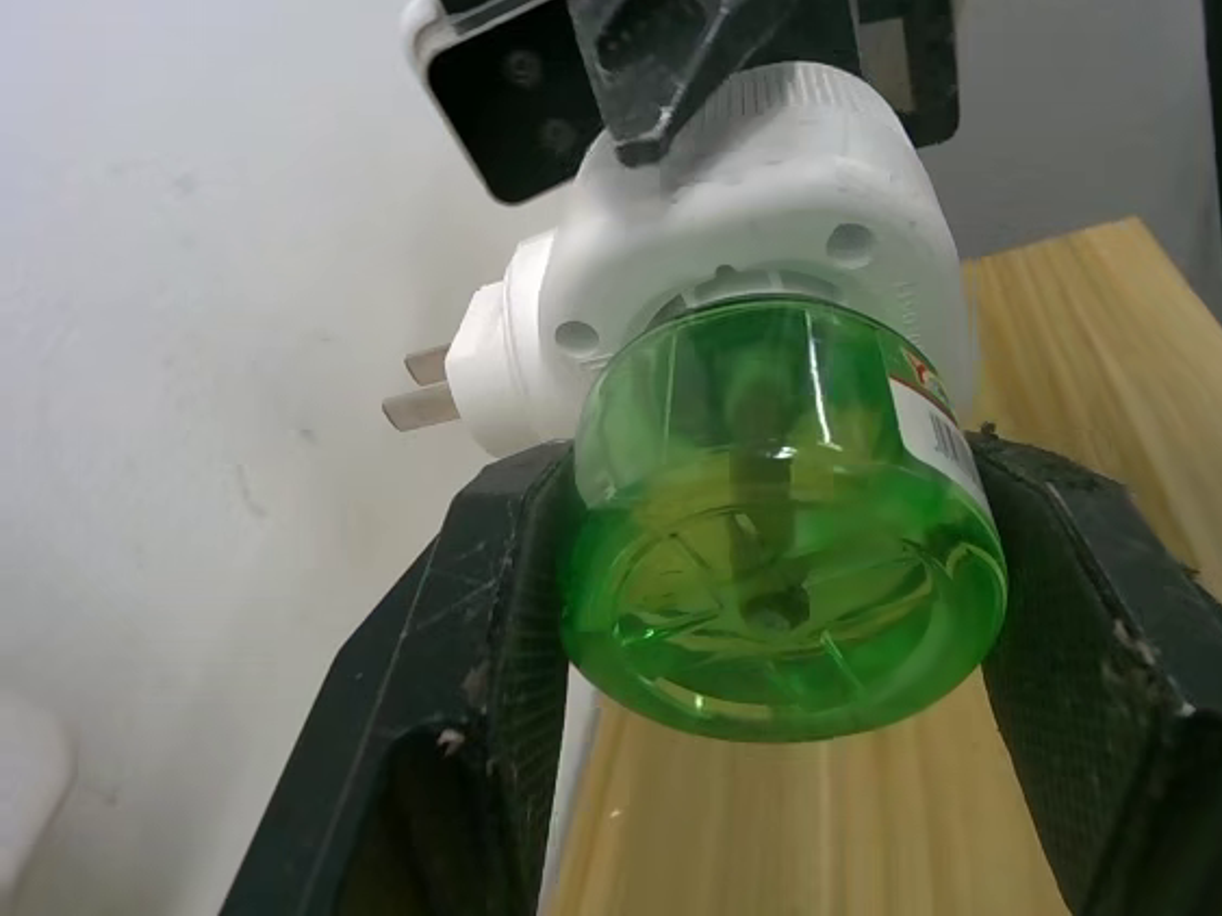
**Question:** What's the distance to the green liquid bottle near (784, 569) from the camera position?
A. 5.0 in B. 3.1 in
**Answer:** B. 3.1 in

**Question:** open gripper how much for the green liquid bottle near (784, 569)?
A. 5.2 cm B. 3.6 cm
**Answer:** B. 3.6 cm

